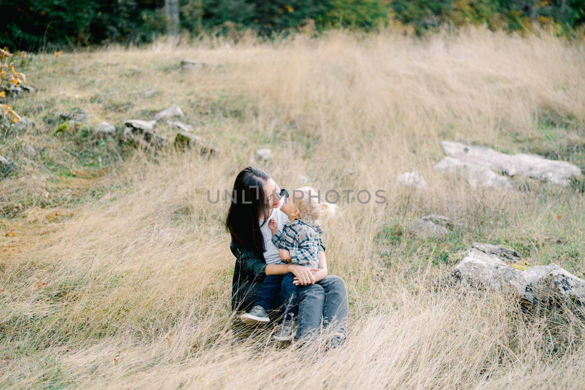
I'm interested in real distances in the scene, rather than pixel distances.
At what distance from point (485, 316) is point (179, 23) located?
13272 millimetres

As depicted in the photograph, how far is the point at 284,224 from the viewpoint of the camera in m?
2.86

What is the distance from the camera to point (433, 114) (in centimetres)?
686

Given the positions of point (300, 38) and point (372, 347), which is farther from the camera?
point (300, 38)

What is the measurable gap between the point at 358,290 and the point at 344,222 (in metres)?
1.01

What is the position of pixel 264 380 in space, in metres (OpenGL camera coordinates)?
(-0.15, -1.01, -2.30)

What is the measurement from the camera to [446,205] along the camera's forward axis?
449cm

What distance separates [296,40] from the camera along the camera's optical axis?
32.4 ft

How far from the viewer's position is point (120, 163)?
552 centimetres

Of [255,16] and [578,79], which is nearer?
[578,79]

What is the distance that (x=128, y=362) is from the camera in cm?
252

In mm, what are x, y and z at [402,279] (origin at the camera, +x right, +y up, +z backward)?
(903, -692, -3472)

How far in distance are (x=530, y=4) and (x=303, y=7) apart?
7.45 meters

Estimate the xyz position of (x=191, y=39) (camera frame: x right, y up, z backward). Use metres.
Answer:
(-2.90, 4.46, -12.18)

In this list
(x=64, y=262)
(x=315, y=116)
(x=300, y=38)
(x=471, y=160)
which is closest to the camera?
(x=64, y=262)

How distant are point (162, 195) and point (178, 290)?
1.80 m

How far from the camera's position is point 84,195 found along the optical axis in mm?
4931

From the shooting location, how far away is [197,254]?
3.58m

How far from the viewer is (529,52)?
8273mm

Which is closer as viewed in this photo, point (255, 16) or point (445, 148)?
point (445, 148)

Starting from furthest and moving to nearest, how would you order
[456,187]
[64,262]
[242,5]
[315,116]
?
[242,5] > [315,116] > [456,187] > [64,262]

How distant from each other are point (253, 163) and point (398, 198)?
1.95 m

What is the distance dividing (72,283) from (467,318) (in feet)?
9.70
